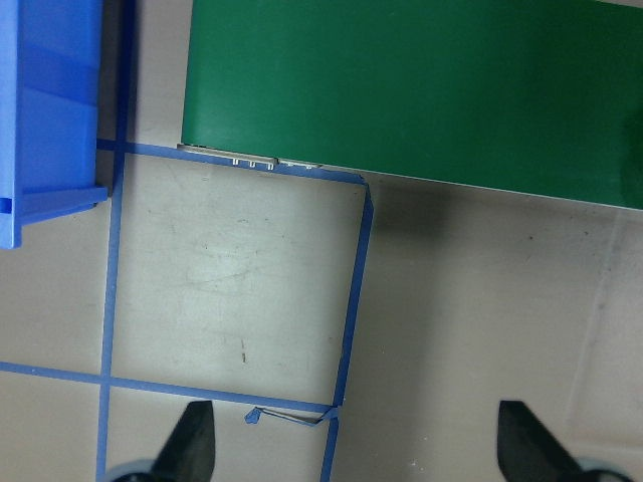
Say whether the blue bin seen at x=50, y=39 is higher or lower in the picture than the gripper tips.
In the picture, the blue bin seen at x=50, y=39 appears higher than the gripper tips.
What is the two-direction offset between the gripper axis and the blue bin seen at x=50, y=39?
Adjust 8.4 inches to the left and 7.3 inches up.
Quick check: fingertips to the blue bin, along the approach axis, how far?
7.9 inches forward.
